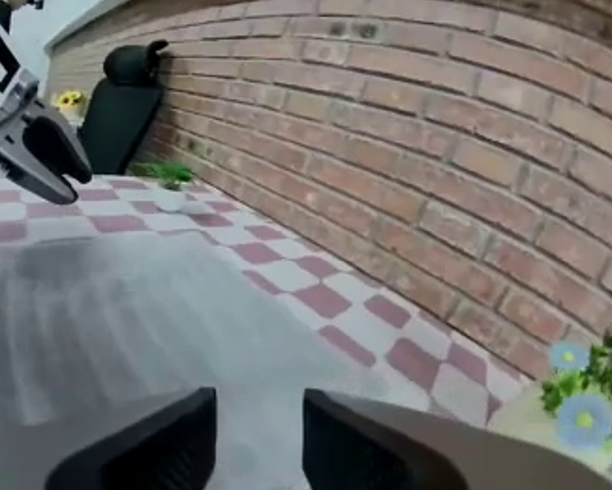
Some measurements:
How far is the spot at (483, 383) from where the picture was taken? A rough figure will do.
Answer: Around 34 cm
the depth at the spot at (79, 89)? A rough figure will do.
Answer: Around 152 cm
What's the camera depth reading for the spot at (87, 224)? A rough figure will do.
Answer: Around 34 cm
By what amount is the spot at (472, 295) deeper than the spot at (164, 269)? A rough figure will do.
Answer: Around 13 cm
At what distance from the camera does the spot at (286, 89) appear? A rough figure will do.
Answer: Around 61 cm
